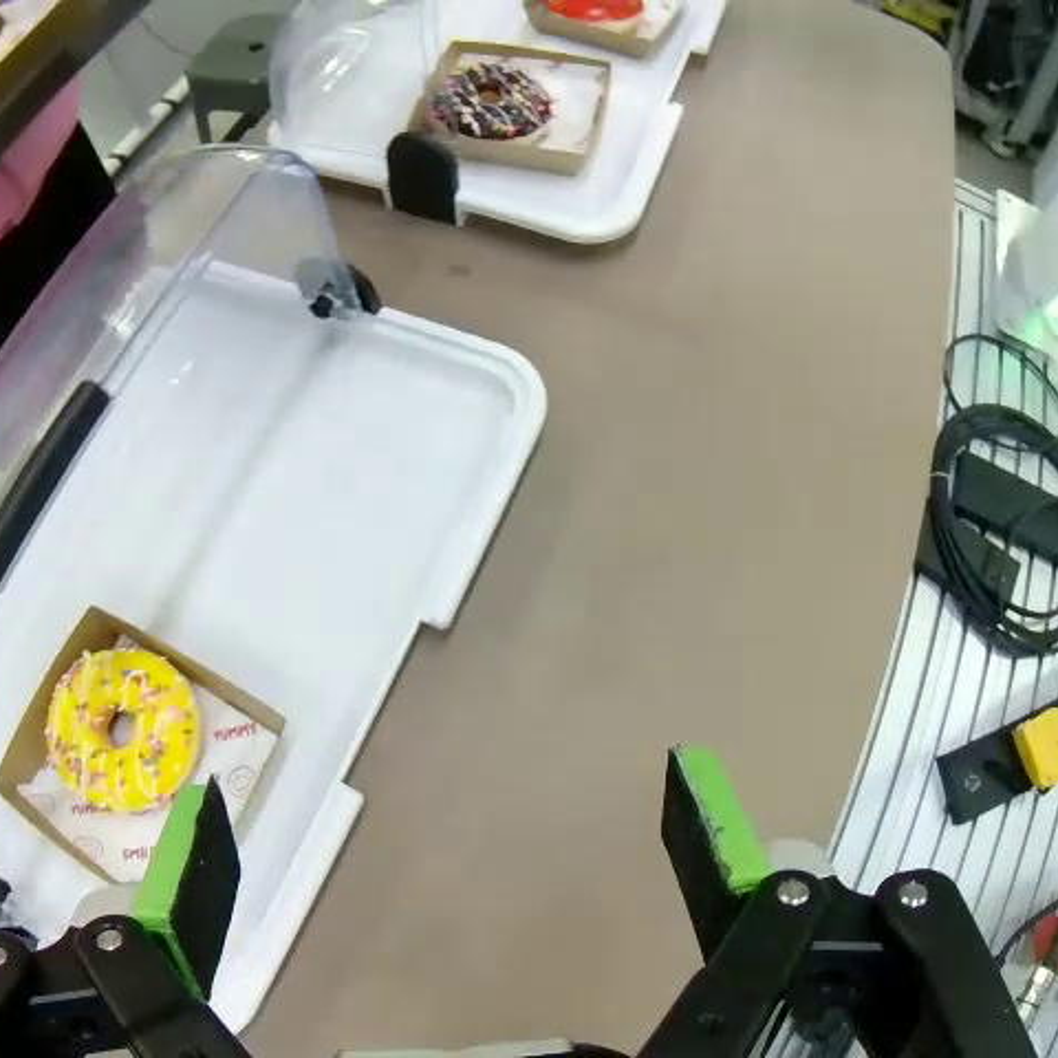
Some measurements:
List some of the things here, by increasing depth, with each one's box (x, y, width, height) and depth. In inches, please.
- yellow frosted donut: [44, 648, 157, 163]; 17.0 in
- cardboard donut box: [408, 40, 203, 134]; 21.5 in
- chocolate sprinkle donut: [432, 62, 121, 79]; 21.9 in
- white plastic tray: [269, 0, 456, 245]; 23.4 in
- clear plastic lid: [271, 0, 172, 176]; 24.8 in

